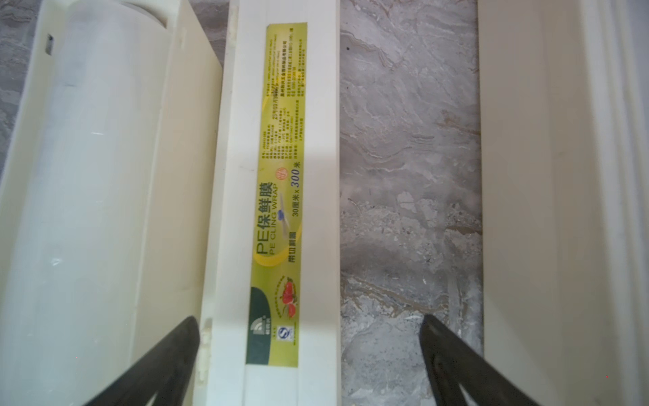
**Question:** Set the gripper width for the yellow-green label near (273,317): how wide is it? A rough figure will do. Use a full sentence.
**Answer:** For the yellow-green label near (273,317), the width is 3 centimetres.

**Question:** Give an estimate of the overall length of the yellow-green label near (273,317). A rough figure will do. Use a full sentence.
**Answer:** The longest side of the yellow-green label near (273,317) is approximately 21 centimetres.

